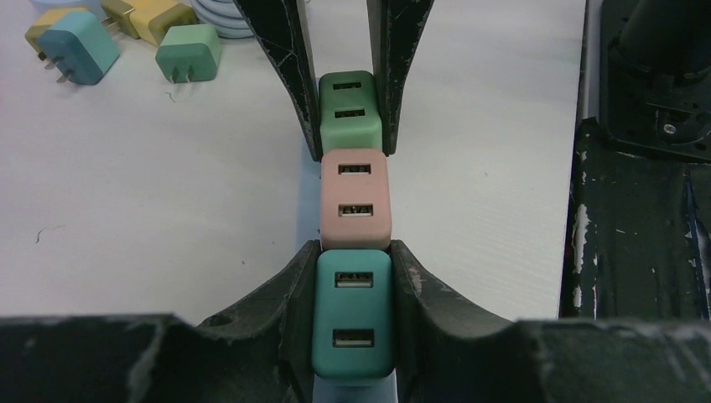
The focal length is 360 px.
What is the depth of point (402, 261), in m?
0.116
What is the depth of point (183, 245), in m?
0.219
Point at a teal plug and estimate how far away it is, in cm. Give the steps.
Location: (77, 45)
Edges: (56, 66), (106, 31)
Apparent size = sqrt((106 - 56)^2 + (66 - 31)^2) = 61 px
True size ≈ 4.9 cm
Distance from the camera = focal length * true size / apparent size = 360 * 4.9 / 61 = 28.9 cm
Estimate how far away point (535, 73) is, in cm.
29.1
